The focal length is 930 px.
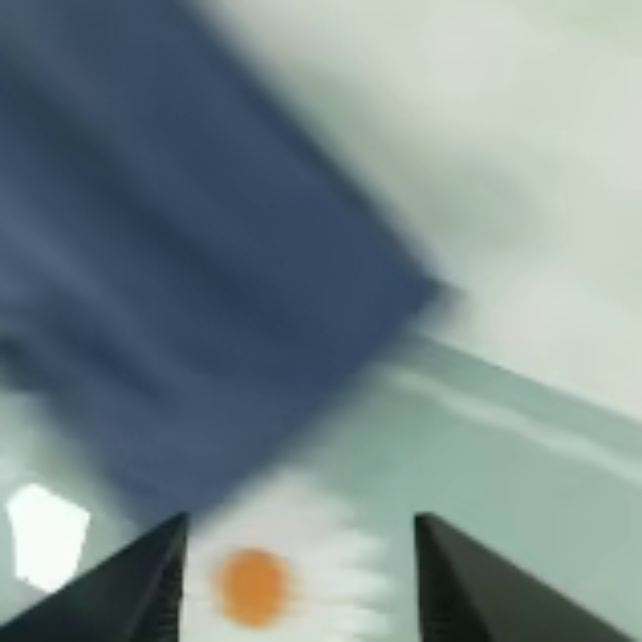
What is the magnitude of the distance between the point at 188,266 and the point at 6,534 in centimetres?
18.4

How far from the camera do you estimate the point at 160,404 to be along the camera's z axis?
1.366 ft

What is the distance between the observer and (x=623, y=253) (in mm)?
337

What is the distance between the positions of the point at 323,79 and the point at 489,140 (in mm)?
68

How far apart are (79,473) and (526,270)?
0.234 meters

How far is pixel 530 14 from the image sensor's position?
0.326 m

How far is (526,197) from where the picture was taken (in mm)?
343

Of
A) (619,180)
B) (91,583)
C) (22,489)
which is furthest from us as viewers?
(22,489)

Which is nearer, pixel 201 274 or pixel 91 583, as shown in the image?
pixel 91 583

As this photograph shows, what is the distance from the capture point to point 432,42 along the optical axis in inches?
13.44

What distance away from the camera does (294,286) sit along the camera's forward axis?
1.261 feet

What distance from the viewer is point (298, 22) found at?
1.176 feet

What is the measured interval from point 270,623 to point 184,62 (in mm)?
249

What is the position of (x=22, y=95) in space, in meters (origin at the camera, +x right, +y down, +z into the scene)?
(-0.130, -0.098, 0.405)

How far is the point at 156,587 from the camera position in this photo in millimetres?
159

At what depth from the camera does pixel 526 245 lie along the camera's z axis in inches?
13.68

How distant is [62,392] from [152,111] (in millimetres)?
140

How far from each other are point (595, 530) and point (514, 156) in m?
0.148

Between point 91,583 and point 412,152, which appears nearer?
point 91,583

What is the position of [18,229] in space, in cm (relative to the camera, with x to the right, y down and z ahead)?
(-13.8, -4.2, 42.3)

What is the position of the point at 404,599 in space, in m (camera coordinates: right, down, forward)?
(0.036, 0.120, 0.398)

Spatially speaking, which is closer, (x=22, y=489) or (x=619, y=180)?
(x=619, y=180)

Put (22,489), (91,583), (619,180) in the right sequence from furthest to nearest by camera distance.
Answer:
1. (22,489)
2. (619,180)
3. (91,583)
